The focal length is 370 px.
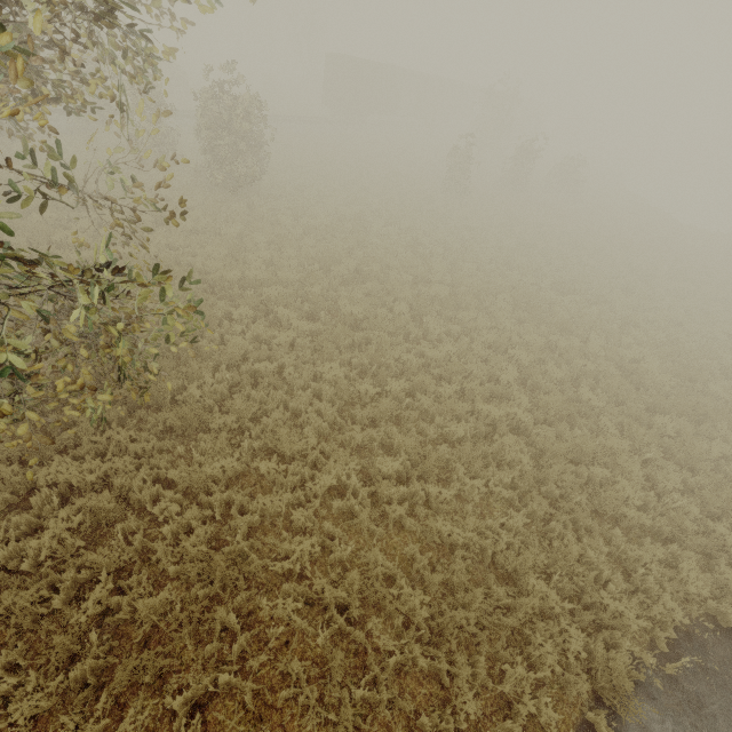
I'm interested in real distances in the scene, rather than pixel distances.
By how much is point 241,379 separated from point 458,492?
5.20 metres

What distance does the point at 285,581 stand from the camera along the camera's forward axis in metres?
5.41

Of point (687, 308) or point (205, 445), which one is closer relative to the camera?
point (205, 445)

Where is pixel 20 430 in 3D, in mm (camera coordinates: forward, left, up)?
(4039, 3818, -713)

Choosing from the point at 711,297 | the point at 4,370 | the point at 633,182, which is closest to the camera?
the point at 4,370

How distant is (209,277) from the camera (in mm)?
10414

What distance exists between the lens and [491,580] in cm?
565

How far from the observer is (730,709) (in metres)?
5.28

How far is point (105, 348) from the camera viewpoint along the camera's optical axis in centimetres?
363

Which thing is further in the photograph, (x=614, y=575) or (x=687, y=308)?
(x=687, y=308)

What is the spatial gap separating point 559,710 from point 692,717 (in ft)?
6.73

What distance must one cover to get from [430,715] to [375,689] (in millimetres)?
735

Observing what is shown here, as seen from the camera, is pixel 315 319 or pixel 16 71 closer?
pixel 16 71

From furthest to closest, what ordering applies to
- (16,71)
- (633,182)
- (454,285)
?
1. (633,182)
2. (454,285)
3. (16,71)

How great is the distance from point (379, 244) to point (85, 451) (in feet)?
40.4

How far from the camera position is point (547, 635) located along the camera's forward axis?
5.25 m

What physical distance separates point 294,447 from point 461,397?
4.54m

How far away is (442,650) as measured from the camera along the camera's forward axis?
4945mm

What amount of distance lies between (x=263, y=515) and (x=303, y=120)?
3433 cm

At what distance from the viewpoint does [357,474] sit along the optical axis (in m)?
7.02

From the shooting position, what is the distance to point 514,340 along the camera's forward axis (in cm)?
1074

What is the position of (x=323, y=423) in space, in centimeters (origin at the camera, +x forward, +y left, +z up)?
(733, 86, -116)
